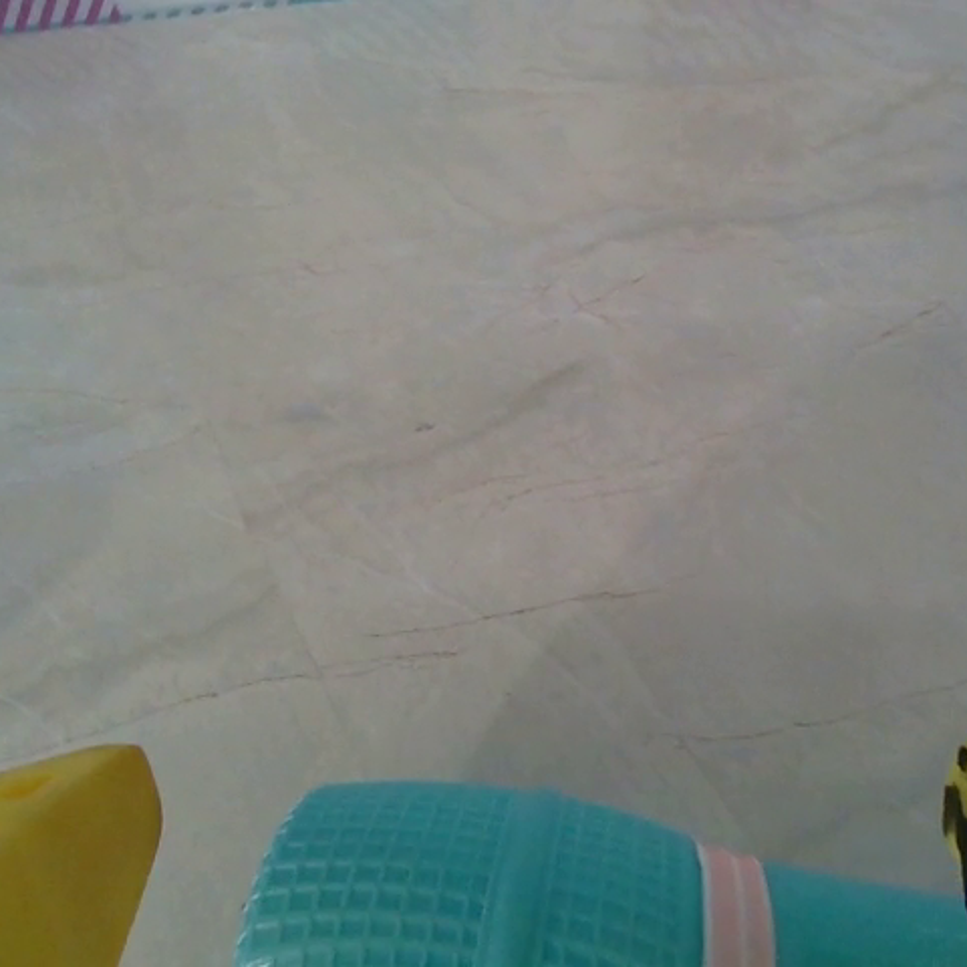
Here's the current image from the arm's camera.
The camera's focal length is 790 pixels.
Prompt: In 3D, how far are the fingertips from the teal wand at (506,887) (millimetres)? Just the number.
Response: 20

